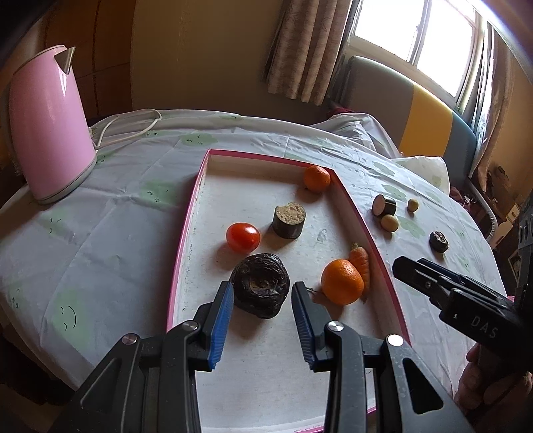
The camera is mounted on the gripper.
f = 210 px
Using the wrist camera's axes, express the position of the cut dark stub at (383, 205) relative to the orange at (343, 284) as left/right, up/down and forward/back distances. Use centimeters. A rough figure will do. Right 12 centimeters, up 8 centimeters, forward 11 centimeters
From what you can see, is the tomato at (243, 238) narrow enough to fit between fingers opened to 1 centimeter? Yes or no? No
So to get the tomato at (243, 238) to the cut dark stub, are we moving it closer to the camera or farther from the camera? Farther
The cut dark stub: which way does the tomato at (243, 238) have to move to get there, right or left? Right
